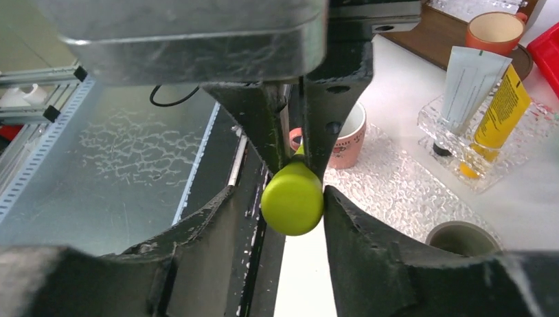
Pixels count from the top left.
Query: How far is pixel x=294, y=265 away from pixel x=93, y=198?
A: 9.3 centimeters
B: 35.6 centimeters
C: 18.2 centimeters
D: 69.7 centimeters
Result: B
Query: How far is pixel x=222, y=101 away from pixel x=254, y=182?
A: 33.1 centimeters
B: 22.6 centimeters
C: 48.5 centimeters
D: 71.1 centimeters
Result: A
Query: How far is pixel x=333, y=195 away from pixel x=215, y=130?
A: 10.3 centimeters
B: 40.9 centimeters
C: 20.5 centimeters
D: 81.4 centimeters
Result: B
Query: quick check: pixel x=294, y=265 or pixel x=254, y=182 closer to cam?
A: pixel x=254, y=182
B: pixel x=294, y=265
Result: B
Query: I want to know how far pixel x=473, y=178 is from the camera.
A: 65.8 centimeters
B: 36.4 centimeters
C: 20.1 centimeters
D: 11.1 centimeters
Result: B
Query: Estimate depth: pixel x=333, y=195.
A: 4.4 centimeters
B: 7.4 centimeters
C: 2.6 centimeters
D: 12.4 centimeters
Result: D
